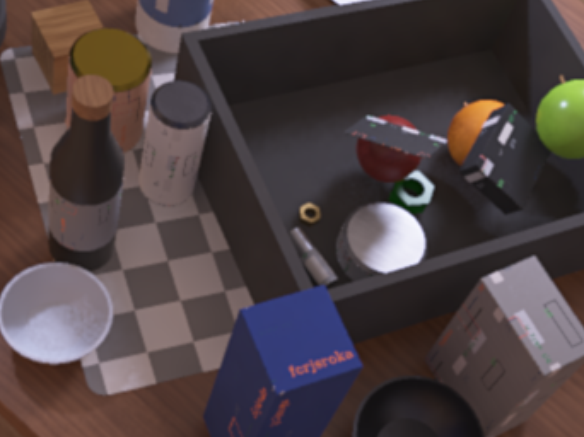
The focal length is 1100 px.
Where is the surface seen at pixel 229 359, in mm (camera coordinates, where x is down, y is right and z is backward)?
(108, -48, -850)

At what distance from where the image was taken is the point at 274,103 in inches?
45.78

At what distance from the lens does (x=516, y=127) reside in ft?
3.546

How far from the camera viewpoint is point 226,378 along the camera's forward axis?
871mm

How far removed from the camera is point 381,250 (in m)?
1.051

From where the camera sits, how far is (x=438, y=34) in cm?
119.4

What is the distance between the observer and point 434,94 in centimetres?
121.4

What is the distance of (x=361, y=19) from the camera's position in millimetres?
1111

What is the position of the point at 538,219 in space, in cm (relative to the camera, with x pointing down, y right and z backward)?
(0.1, 26.0, -115.2)

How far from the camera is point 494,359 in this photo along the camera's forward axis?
36.60 inches

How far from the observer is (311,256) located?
105.2 cm
